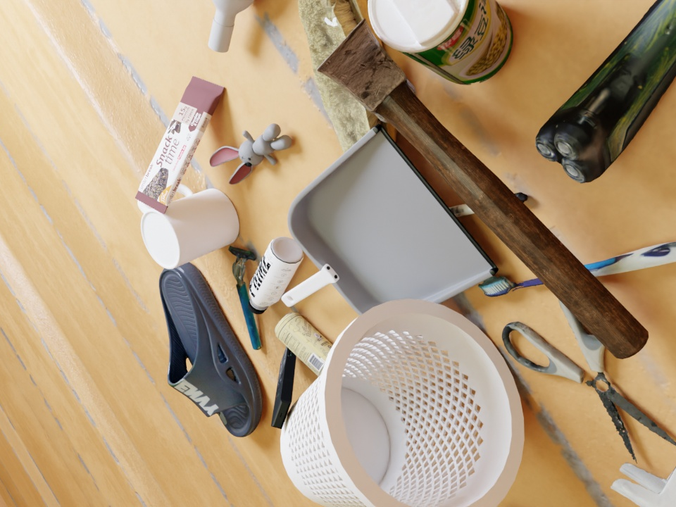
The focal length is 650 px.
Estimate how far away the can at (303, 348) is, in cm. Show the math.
Endpoints: (279, 320), (325, 362)
True size ≈ 7.3 cm
Size in the image = √((325 − 279)² + (362 − 320)²) = 62 px
Distance from the camera = focal length × true size / size in the image = 650 × 7.3 / 62 = 76.5 cm
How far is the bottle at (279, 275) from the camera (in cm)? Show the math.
Endpoints: (292, 238), (254, 312)
True size ≈ 9.7 cm
Size in the image = √((292 − 254)² + (312 − 238)²) = 83 px
Distance from the camera = focal length × true size / size in the image = 650 × 9.7 / 83 = 76.0 cm
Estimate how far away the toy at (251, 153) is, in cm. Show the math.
Endpoints: (210, 165), (280, 129)
True size ≈ 8.6 cm
Size in the image = √((280 − 210)² + (165 − 129)²) = 79 px
Distance from the camera = focal length × true size / size in the image = 650 × 8.6 / 79 = 70.8 cm
